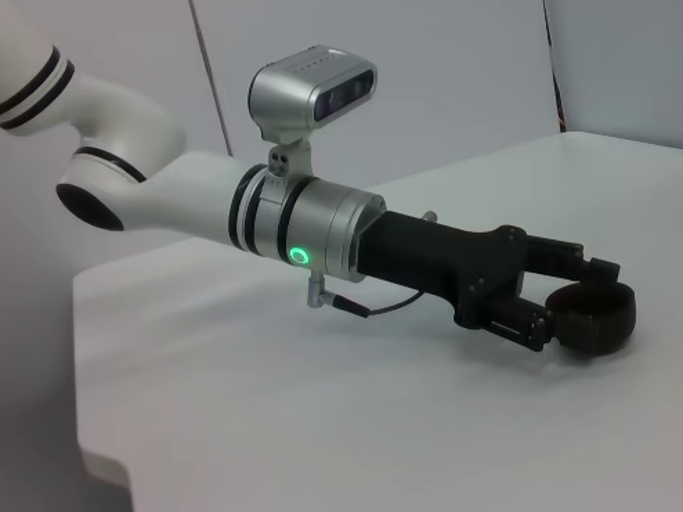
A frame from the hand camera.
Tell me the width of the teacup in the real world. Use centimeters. About 4.6 centimetres.
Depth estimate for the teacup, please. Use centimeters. Depth: 47.1 centimetres.
